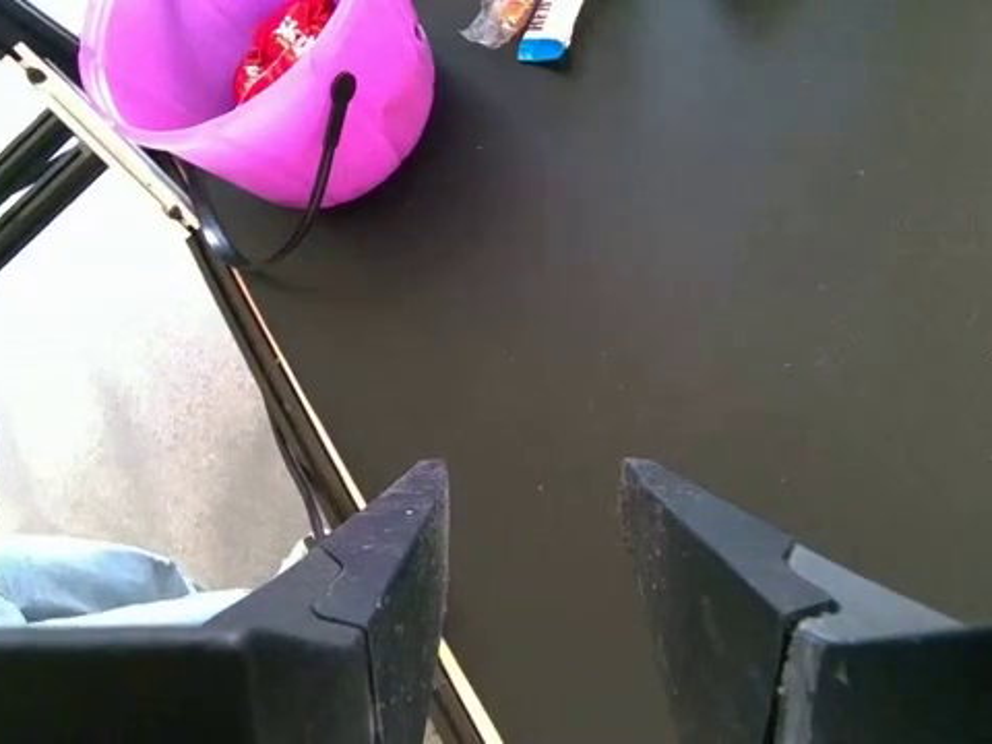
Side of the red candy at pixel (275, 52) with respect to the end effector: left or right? Going by the photo, left.
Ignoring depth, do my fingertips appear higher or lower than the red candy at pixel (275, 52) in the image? The fingertips are lower in the image.
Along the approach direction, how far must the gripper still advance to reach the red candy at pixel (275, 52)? Around 38.6 cm to go.
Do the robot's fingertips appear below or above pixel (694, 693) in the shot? The robot's fingertips appear above pixel (694, 693) in the shot.
